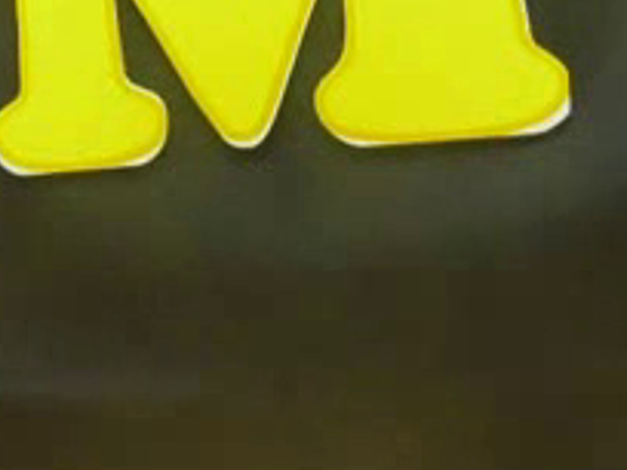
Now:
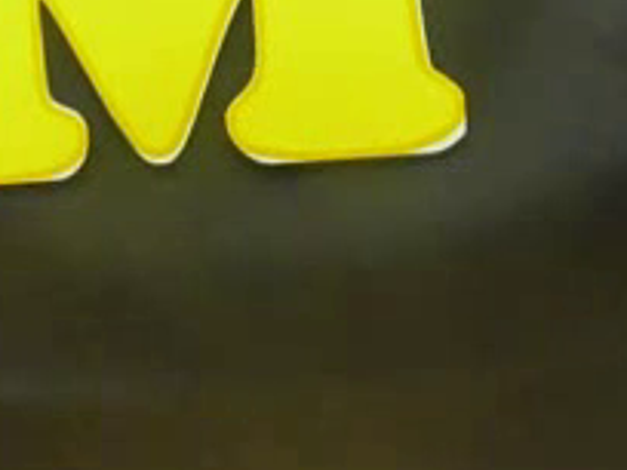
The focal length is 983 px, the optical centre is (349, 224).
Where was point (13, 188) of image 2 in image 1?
[89, 175]
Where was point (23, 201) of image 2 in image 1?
[99, 188]
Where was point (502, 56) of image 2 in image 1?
[605, 31]
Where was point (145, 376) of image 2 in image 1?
[232, 371]
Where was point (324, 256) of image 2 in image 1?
[421, 244]
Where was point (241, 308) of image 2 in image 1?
[333, 300]
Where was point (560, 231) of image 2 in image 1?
out of view
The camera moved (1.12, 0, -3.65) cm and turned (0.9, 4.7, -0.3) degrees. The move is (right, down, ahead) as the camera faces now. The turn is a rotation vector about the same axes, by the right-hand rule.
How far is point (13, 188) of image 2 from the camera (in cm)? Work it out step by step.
In image 1: (89, 175)
Lens distortion: too large to triangulate
Estimated depth: about 62.9 cm
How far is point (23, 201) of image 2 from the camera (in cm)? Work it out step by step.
In image 1: (99, 188)
Lens distortion: too large to triangulate
Estimated depth: about 63.1 cm
